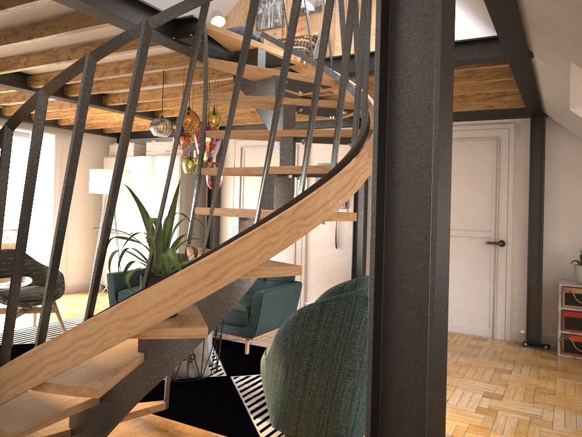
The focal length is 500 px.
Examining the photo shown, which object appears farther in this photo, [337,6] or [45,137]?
[45,137]

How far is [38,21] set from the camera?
3.20 meters

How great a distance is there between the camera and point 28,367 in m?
1.94

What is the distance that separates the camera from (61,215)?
1982mm

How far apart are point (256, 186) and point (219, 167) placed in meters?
4.88

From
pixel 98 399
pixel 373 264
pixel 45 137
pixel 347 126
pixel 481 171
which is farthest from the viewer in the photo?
pixel 45 137

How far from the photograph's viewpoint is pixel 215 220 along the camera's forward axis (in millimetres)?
7100

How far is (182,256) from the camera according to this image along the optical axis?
7.77 ft

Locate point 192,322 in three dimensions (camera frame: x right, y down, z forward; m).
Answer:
(-0.39, 0.50, 2.01)

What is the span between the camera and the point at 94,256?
771cm

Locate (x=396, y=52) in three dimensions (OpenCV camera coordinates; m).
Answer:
(0.23, -0.32, 1.10)

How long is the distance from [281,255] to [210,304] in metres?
4.30

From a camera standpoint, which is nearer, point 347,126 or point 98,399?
point 98,399

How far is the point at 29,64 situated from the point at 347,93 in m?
2.48

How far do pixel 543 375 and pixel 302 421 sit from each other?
249 centimetres

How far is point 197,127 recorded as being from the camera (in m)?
4.33

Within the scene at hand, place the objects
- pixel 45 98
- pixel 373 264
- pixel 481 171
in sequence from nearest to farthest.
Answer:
pixel 373 264 < pixel 45 98 < pixel 481 171

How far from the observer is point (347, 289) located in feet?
11.4

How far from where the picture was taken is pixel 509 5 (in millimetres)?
2409

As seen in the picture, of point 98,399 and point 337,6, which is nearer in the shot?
point 98,399

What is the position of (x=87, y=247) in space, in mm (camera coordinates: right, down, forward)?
(-3075, 765, 7600)

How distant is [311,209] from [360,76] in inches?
33.8

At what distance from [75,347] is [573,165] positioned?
16.3 feet
